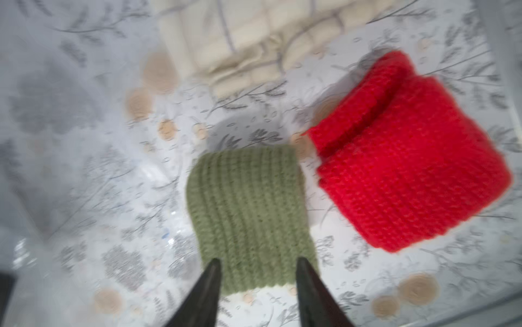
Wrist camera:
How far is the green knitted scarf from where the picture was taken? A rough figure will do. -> 15 centimetres
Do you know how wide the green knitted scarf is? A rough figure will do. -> 10 centimetres
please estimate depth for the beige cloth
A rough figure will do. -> 14 centimetres
